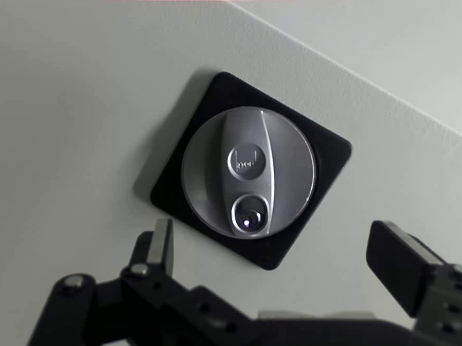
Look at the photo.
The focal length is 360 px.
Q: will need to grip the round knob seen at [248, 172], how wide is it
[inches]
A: Around 3.3 in, I'd say.
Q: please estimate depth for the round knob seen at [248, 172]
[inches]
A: I'd estimate 8.4 in.
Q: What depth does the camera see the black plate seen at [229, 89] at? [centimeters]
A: About 21.8 cm.
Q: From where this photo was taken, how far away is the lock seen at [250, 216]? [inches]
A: That's 8.4 in.
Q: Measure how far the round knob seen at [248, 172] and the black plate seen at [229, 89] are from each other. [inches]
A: Roughly 2.1 in.
